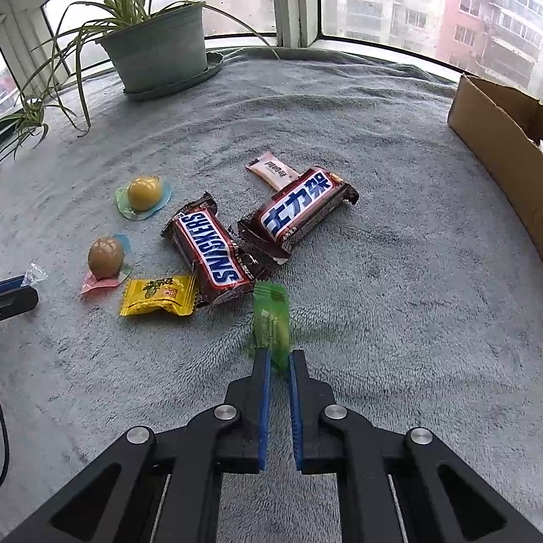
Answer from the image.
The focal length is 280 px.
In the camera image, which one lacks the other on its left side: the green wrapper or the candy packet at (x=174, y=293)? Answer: the candy packet
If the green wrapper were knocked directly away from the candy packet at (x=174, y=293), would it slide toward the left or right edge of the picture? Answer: right
